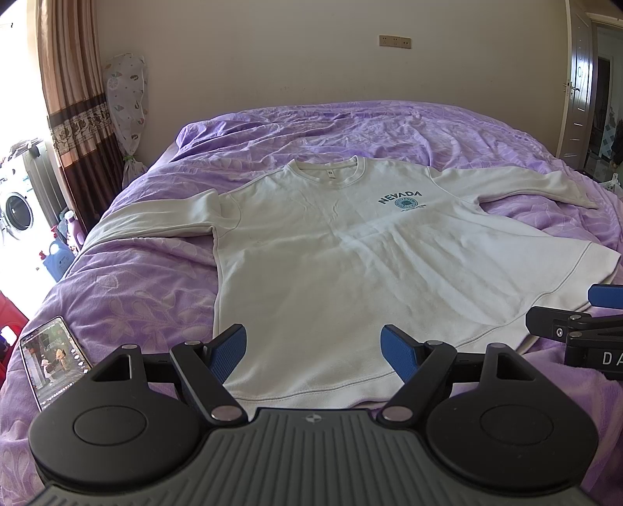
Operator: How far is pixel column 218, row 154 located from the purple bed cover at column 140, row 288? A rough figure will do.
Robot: ~22 inches
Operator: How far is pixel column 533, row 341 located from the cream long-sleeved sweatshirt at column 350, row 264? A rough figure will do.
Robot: ~11 inches
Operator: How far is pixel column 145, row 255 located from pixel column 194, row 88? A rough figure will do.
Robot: ~75 inches
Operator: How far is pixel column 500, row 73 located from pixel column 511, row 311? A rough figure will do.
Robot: ~104 inches
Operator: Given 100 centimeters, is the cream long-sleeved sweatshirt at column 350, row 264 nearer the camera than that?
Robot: yes
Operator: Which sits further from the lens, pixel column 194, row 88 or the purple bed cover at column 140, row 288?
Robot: I think pixel column 194, row 88.
